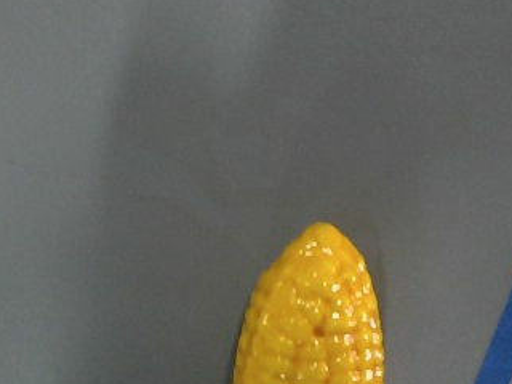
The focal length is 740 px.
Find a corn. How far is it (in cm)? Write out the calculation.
Pixel: (309, 376)
Endpoints: (235, 362), (382, 370)
Span in pixels = √((382 - 235)² + (370 - 362)²) = 147 px
Physical span ≈ 3.8 cm
Distance from the camera = focal length · physical span / span in pixels = 740 · 3.8 / 147 = 19.1 cm
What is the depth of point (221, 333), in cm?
21.8
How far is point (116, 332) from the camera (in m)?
0.219
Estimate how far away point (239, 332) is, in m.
0.218
